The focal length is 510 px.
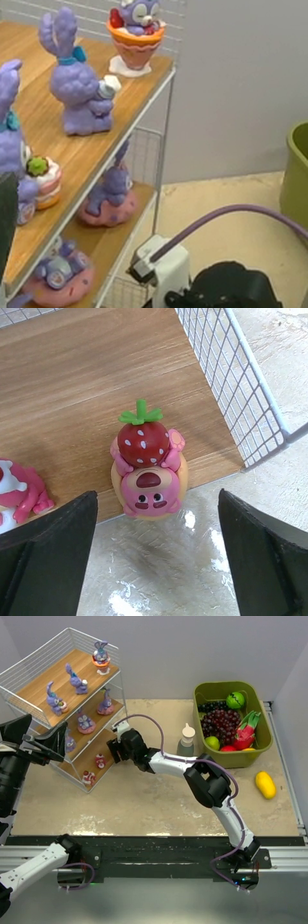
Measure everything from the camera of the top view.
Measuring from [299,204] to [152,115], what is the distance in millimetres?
288

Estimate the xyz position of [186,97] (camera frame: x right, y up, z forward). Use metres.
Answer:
(0.057, 0.098, 0.880)

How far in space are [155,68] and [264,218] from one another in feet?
1.811

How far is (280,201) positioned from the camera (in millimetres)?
917

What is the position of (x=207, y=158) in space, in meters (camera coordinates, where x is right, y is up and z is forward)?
(0.103, -0.006, 0.976)

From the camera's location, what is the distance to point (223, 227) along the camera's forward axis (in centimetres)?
90.6

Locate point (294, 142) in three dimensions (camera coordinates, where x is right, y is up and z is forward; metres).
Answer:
(0.247, 0.021, 0.887)

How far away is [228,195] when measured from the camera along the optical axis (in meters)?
0.971

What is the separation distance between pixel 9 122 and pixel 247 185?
78.7 centimetres

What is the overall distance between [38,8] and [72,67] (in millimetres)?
207

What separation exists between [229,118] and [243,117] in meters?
0.026

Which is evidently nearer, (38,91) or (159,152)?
(38,91)

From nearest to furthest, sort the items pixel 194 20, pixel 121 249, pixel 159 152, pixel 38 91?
1. pixel 38 91
2. pixel 121 249
3. pixel 159 152
4. pixel 194 20

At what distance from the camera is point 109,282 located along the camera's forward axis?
19.09 inches

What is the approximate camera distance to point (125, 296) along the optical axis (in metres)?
0.698

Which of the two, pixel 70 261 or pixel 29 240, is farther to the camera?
pixel 70 261

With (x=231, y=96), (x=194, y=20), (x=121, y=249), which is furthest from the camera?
(x=231, y=96)

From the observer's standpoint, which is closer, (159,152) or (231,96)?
(159,152)

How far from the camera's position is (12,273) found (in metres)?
0.257

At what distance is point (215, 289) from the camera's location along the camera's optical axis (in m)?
0.456

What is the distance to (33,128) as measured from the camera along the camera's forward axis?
0.361 m

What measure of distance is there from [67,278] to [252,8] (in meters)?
0.551

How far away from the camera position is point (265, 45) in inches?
33.62
